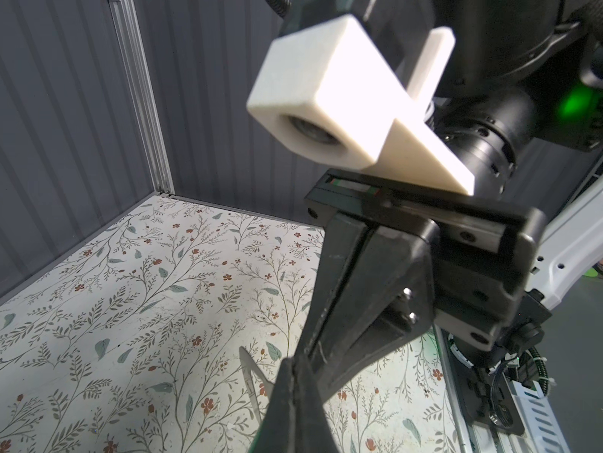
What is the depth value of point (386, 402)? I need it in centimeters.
Its depth is about 34.7 cm.

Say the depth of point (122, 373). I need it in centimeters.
The camera is 34.0 cm from point (122, 373).

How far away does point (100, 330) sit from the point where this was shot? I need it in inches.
Looks like 15.1 in.

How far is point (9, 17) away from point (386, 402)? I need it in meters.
approx 0.773 m

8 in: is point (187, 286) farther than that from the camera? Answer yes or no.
Yes

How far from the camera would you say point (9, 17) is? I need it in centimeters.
I'd say 37.9 cm.

